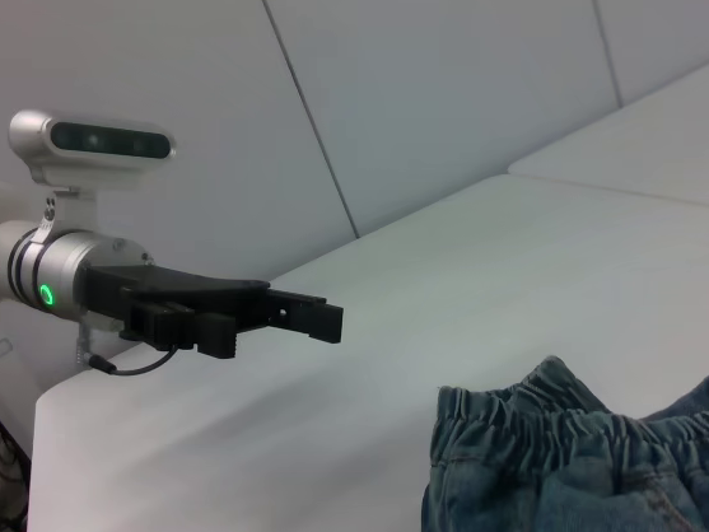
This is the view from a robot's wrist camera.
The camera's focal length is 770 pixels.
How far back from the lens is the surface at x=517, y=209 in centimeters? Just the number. 81.4
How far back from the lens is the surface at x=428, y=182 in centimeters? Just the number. 95.4
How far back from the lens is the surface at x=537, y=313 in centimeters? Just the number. 58.1
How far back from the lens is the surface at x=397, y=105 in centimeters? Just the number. 91.5
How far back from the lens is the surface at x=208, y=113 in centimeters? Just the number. 84.3
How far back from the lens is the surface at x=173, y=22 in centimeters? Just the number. 80.9
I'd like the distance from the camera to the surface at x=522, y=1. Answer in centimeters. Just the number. 93.5
